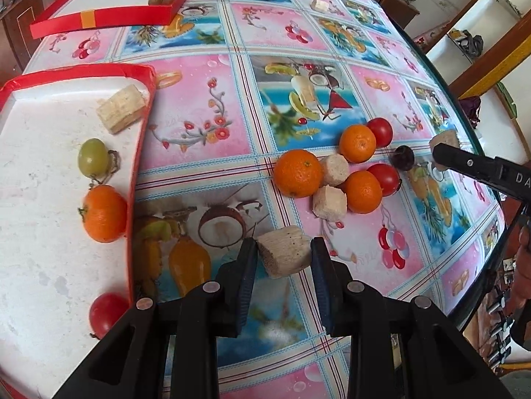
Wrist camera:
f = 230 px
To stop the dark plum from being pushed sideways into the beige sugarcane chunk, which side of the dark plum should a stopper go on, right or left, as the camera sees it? left
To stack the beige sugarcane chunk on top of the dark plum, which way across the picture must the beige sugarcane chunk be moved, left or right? right
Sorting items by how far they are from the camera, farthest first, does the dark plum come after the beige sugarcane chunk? no
